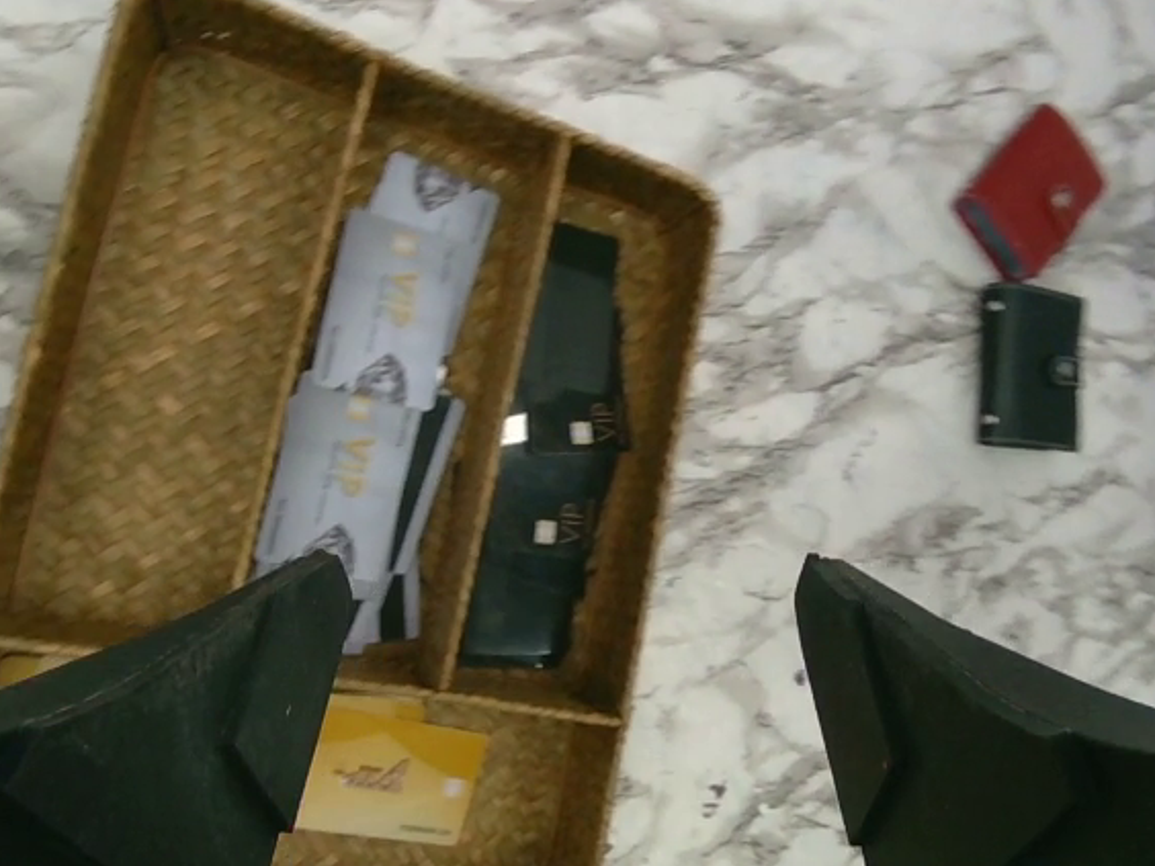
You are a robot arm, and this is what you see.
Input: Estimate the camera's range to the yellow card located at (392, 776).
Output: ~36.8 centimeters
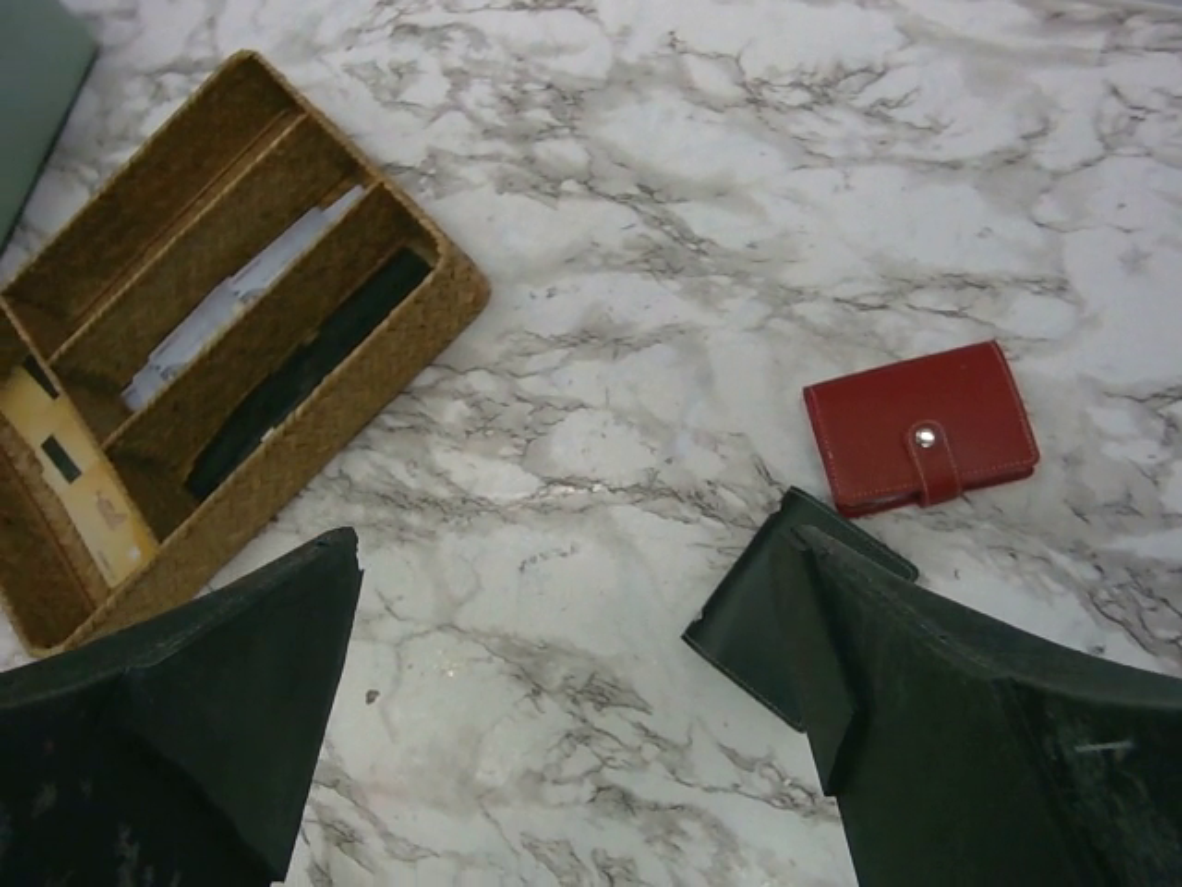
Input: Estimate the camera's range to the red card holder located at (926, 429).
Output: ~37.8 centimeters
